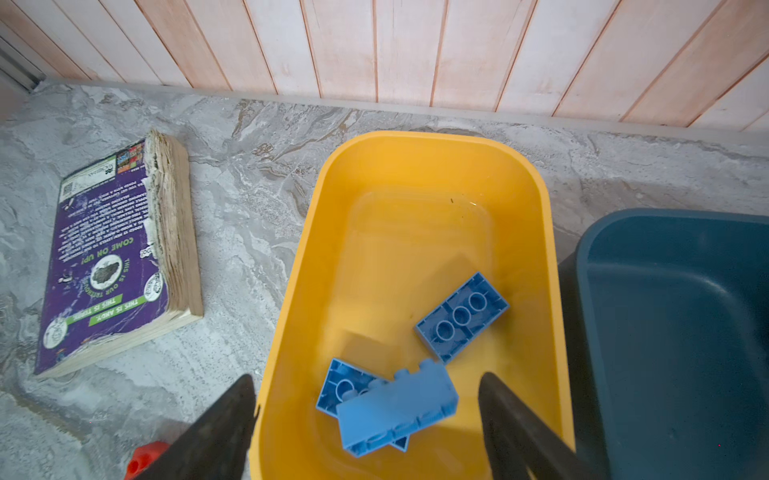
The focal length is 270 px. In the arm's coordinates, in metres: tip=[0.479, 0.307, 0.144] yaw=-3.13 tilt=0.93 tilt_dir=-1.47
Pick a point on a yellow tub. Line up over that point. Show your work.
Yellow tub: pixel (415, 139)
Spot straight below the gripper: (377, 382)
Gap right in the image: about 0.036 m
Gap up in the image: about 0.164 m
Image right, in the arm's axes = (cos(yaw), sin(yaw)) = (cos(-3.13), sin(-3.13)) = (-1.000, -0.012)
Image up, in the arm's axes = (-sin(yaw), cos(yaw)) = (0.012, -1.000)
Move = gap right * image right + gap up * image up = 0.036 * (-1.000, -0.012) + 0.164 * (0.012, -1.000) = (-0.034, -0.164) m
Goal = tip + move = (0.479, 0.307) + (-0.034, -0.164) = (0.445, 0.143) m
Distance to move = sqrt((-0.034)^2 + (-0.164)^2) = 0.167 m
Lined up before the move (within 0.02 m)? 0.167 >= 0.02, so no
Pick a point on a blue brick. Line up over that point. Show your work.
Blue brick: pixel (397, 409)
Spot straight below the gripper: (377, 382)
Gap right in the image: about 0.012 m
Gap up in the image: about -0.012 m
Image right, in the arm's axes = (cos(yaw), sin(yaw)) = (cos(-3.13), sin(-3.13)) = (-1.000, -0.012)
Image up, in the arm's axes = (-sin(yaw), cos(yaw)) = (0.012, -1.000)
Move = gap right * image right + gap up * image up = 0.012 * (-1.000, -0.012) + (-0.012) * (0.012, -1.000) = (-0.012, 0.012) m
Goal = tip + move = (0.479, 0.307) + (-0.012, 0.012) = (0.467, 0.319) m
Distance to move = sqrt((-0.012)^2 + 0.012^2) = 0.017 m
Lined up before the move (within 0.02 m)? 0.017 < 0.02, so yes
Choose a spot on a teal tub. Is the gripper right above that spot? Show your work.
Teal tub: pixel (666, 311)
Spot straight below the gripper: (377, 382)
Gap right in the image: about 0.219 m
Gap up in the image: about 0.043 m
Image right, in the arm's axes = (cos(yaw), sin(yaw)) = (cos(-3.13), sin(-3.13)) = (-1.000, -0.012)
Image up, in the arm's axes = (-sin(yaw), cos(yaw)) = (0.012, -1.000)
Move = gap right * image right + gap up * image up = 0.219 * (-1.000, -0.012) + 0.043 * (0.012, -1.000) = (-0.218, -0.046) m
Goal = tip + move = (0.479, 0.307) + (-0.218, -0.046) = (0.261, 0.261) m
Distance to move = sqrt((-0.218)^2 + (-0.046)^2) = 0.223 m
Lined up (within 0.02 m)? 0.223 >= 0.02, so no
